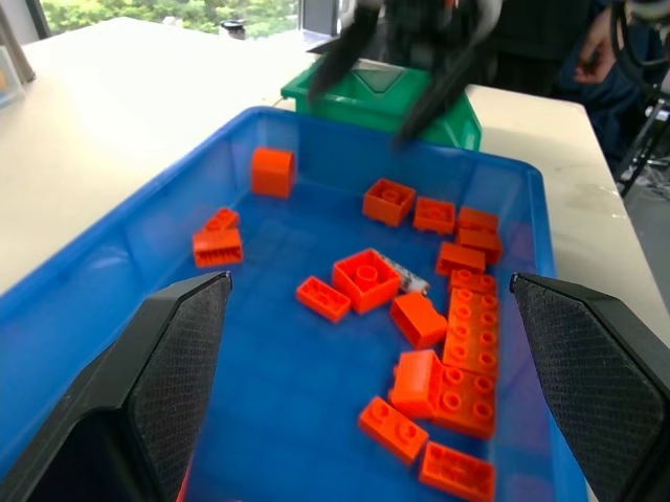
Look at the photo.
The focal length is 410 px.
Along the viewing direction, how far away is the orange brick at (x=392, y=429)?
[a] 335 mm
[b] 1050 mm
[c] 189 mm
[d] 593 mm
c

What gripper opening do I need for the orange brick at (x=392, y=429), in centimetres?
1.6 cm

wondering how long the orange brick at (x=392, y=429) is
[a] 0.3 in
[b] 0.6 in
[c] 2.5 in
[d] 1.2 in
d

